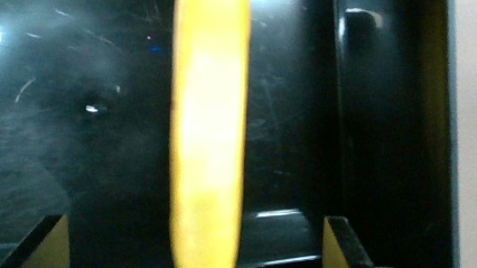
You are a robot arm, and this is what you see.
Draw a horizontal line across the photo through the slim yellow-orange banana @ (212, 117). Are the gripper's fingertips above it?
Nope.

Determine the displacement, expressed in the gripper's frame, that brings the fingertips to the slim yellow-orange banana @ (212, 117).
Right by 0.5 centimetres / up by 3.6 centimetres / forward by 6.4 centimetres.

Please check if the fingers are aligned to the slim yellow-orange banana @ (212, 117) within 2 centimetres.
Nope.

